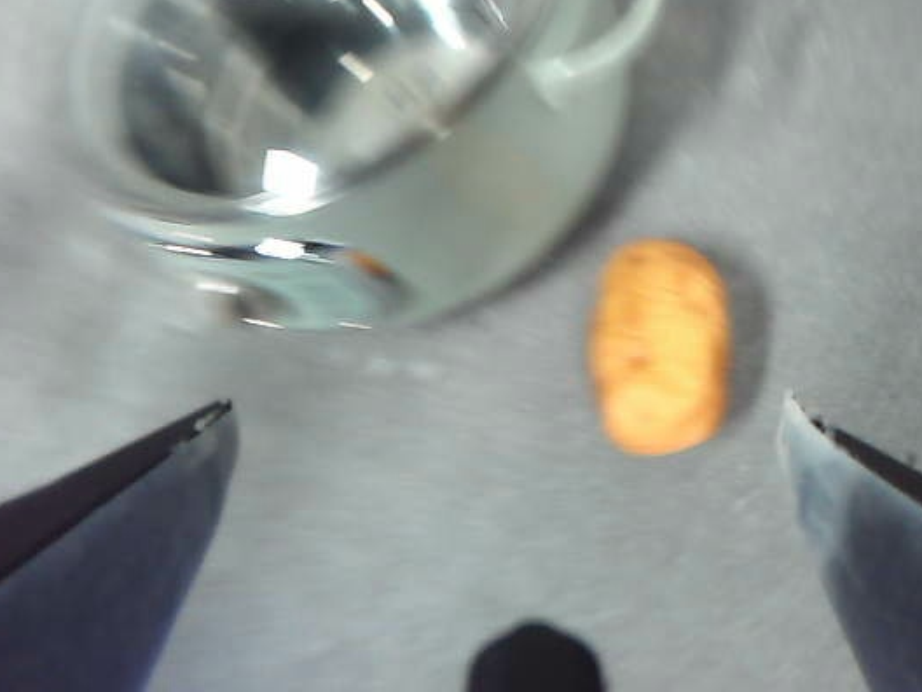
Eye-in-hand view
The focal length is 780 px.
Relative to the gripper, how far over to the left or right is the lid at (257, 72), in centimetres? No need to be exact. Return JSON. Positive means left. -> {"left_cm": 14}
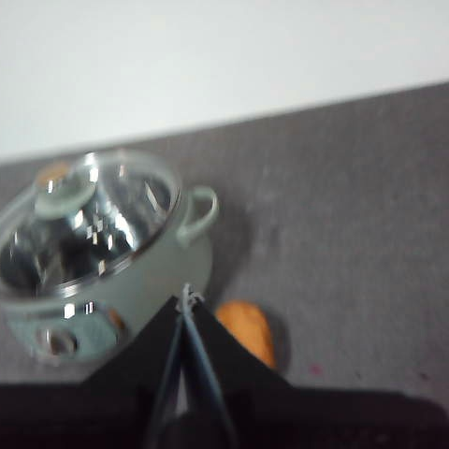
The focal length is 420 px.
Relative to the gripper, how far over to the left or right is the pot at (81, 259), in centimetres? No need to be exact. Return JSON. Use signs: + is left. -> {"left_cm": 14}
